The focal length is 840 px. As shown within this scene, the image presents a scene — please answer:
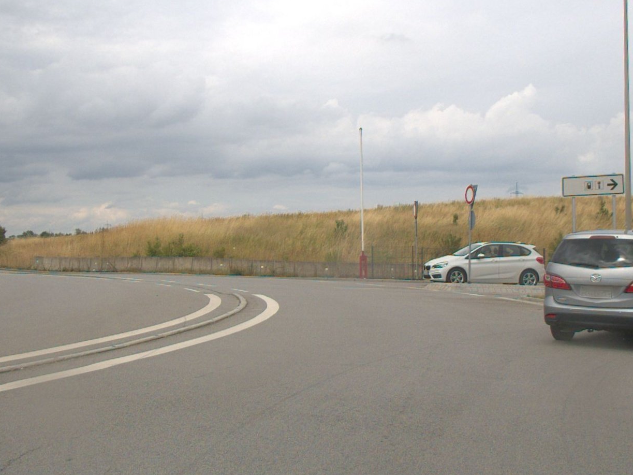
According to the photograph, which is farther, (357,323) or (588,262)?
(357,323)

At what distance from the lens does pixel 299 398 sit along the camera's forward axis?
25.6 feet

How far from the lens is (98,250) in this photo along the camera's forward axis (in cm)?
4911

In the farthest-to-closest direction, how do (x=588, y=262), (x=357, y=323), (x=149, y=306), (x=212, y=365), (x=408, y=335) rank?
(x=149, y=306)
(x=357, y=323)
(x=408, y=335)
(x=588, y=262)
(x=212, y=365)

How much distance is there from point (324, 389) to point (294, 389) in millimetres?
296

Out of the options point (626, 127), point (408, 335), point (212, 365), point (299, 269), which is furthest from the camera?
point (299, 269)

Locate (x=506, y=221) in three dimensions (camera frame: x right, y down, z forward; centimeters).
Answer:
(1142, -90, 5092)

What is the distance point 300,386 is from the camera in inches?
327

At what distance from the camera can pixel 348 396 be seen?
7859 millimetres

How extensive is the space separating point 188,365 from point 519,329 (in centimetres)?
689

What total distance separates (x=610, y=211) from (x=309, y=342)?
164 ft

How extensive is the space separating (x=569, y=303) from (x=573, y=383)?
3.01 meters

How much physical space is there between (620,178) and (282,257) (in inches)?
920

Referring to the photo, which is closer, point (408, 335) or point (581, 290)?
point (581, 290)

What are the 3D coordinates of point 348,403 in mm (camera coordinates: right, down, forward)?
(286, 1420, 7605)

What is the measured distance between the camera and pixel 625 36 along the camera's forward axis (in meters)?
22.1

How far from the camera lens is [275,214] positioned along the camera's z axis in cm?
5138

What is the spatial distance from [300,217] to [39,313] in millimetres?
40640

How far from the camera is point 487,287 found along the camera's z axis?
2680 cm

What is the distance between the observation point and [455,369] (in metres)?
9.57

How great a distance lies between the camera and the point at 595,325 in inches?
448

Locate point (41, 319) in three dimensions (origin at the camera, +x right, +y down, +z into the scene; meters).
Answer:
(-4.73, 1.34, 14.18)

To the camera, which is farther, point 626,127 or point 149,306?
point 626,127
